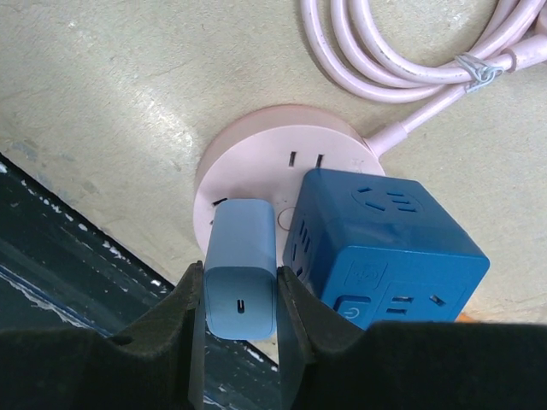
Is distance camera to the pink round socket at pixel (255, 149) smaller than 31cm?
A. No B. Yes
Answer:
B. Yes
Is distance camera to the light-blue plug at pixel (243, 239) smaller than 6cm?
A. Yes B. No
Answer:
B. No
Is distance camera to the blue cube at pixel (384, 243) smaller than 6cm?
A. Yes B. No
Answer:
B. No
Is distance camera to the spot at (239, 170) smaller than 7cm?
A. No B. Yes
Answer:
A. No
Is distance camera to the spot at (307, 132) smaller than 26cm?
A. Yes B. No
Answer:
A. Yes
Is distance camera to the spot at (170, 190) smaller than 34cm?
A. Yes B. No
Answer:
A. Yes
